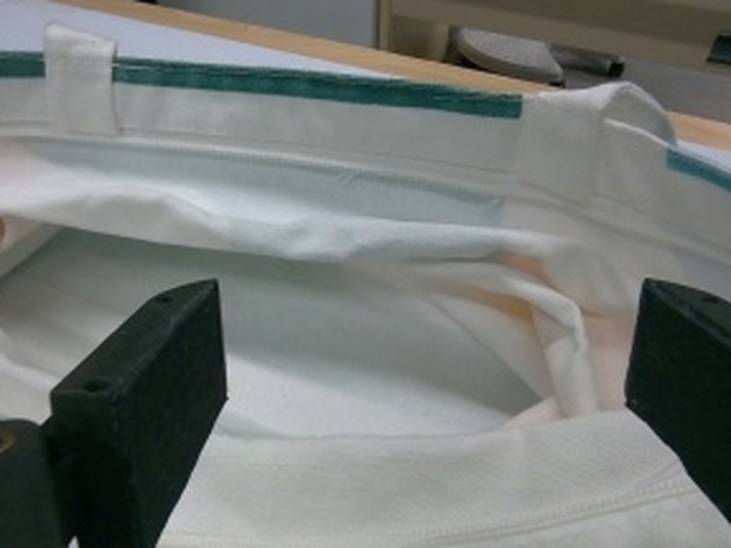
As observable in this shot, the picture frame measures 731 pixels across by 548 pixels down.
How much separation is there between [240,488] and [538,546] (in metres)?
0.082

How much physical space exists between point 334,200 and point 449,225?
0.044 m

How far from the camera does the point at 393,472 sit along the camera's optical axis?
152 millimetres

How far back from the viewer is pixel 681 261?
0.161m

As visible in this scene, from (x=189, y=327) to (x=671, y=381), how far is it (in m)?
0.076

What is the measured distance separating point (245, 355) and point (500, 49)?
184.7 cm

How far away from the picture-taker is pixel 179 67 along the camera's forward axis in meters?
0.202

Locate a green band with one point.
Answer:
(286, 82)

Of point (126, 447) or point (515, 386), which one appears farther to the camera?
point (515, 386)

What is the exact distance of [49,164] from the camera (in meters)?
0.217

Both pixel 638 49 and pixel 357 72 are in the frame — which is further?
pixel 638 49

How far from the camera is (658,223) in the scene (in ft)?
0.524

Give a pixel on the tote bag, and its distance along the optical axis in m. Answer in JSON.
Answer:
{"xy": [324, 248], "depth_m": 0.199}

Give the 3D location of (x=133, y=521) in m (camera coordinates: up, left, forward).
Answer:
(-0.030, 0.028, 0.067)

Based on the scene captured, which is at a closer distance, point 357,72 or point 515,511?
point 515,511

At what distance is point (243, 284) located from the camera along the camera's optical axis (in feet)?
0.826

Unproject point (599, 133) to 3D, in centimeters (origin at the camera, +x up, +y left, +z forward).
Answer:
(4.0, -6.8, 15.8)

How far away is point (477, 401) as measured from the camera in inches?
8.32

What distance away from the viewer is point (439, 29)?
1.857m
